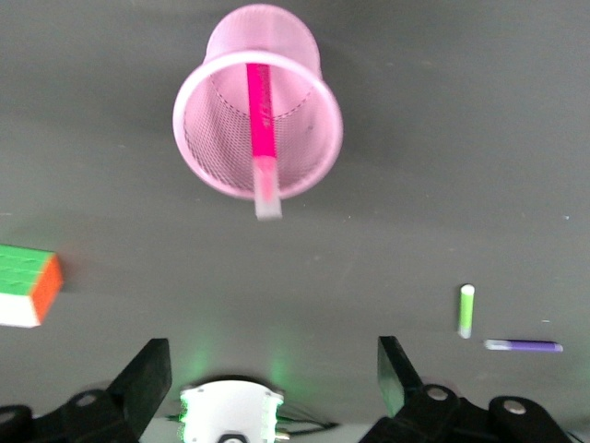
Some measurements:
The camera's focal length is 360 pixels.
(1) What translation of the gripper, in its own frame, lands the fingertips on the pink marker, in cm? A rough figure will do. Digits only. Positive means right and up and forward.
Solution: [-1, 12, 6]
